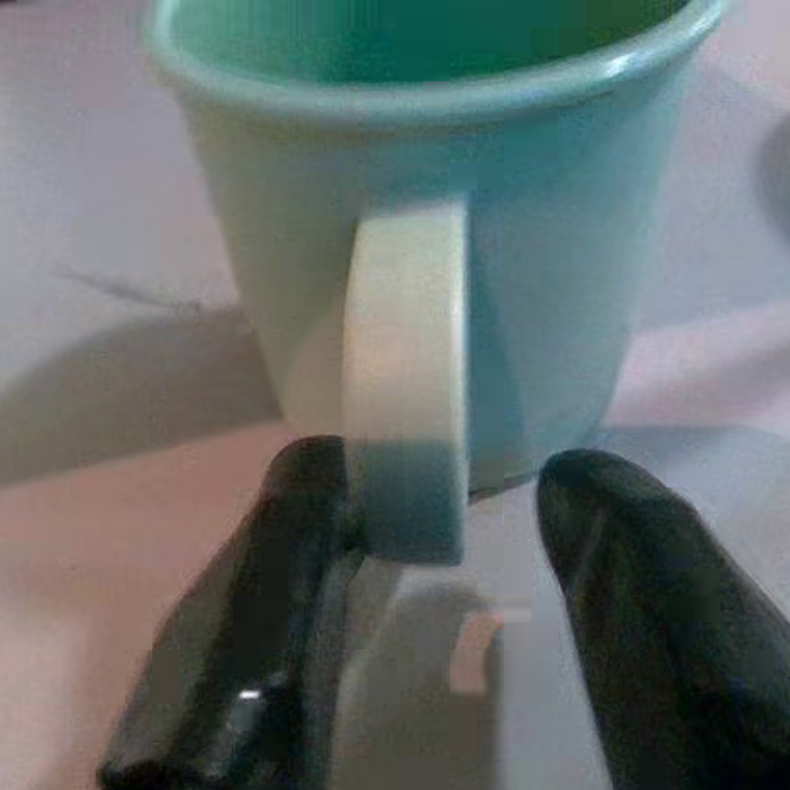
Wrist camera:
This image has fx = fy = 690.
How wide does the handle at pixel (405, 317) measure? No need to be exact. 13mm
What is the true 3D distance from the handle at pixel (405, 317) to the cup at pixel (435, 170)? No need to be exact. 19mm
Along its longest axis, how long is the handle at pixel (405, 317)? No need to be exact. 42mm
